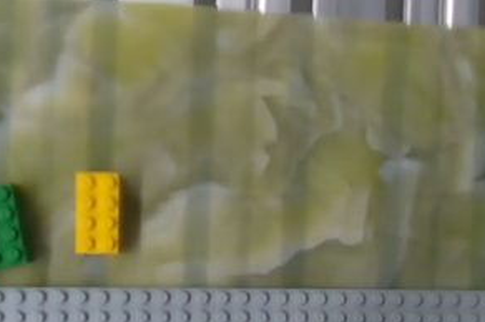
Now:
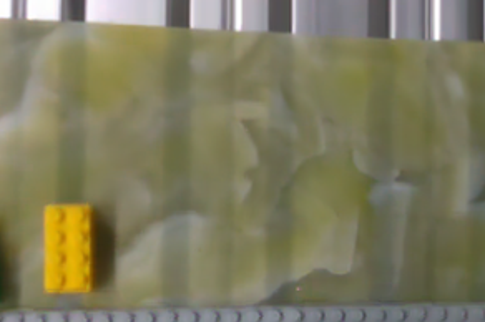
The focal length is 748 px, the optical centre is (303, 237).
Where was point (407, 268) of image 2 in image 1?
[414, 240]
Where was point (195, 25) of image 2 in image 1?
[221, 5]
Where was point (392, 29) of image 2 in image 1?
[407, 13]
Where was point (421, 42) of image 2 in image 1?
[434, 28]
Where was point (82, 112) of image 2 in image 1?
[112, 84]
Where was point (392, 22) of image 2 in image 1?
[407, 7]
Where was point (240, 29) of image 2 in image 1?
[263, 9]
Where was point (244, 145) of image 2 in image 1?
[265, 120]
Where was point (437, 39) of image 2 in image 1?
[450, 24]
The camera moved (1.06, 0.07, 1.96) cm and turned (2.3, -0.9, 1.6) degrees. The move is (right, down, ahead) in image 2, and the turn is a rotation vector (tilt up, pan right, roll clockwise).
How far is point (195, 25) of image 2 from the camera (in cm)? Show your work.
Match in image 1: (221, 5)
Lens distortion: small
Without the rotation = (221, 5) rotated by (-2.3, 0.9, -1.6) degrees = (228, 40)
Parallax in x = 228 - 195 = 33 px
Pixels from centre = 228 - 303 = -75 px
Depth = (focal length * move right - pixels from centre * move ahead) / parallax = (748 * 1.06 - (-75) * 1.96) / 33 = (792.88 - (-147)) / 33 = 939.88 / 33 = 28.5 cm
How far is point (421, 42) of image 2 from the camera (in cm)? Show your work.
Match in image 1: (434, 28)
Lens distortion: small
Without the rotation = (434, 28) rotated by (-2.3, 0.9, -1.6) degrees = (439, 56)
Parallax in x = 439 - 421 = 18 px
Pixels from centre = 439 - 303 = 136 px
Depth = (focal length * move right - pixels from centre * move ahead) / parallax = (748 * 1.06 - 136 * 1.96) / 18 = (792.88 - 266.56) / 18 = 526.32 / 18 = 29.2 cm
